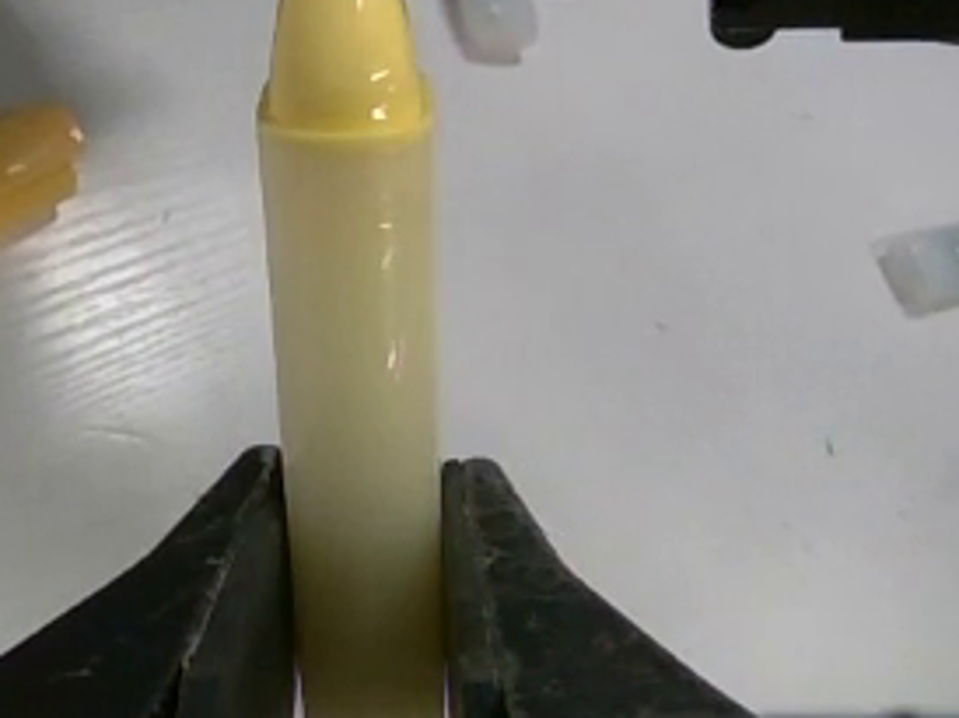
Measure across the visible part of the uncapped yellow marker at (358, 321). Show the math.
Actual size ≈ 1.3 cm
Opposite edges: (275, 328), (435, 316)
Apparent size = √((435 − 275)² + (328 − 316)²) = 160 px
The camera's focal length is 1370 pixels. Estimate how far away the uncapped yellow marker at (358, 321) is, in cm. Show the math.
Depth = focal length × actual size ÷ apparent size = 1370 × 1.3 ÷ 160 = 11.1 cm
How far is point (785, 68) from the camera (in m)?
0.48
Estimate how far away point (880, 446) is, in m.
0.42
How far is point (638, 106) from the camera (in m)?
0.43
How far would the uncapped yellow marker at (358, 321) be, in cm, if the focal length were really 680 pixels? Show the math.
Depth = focal length × actual size ÷ apparent size = 680 × 1.3 ÷ 160 = 5.5 cm
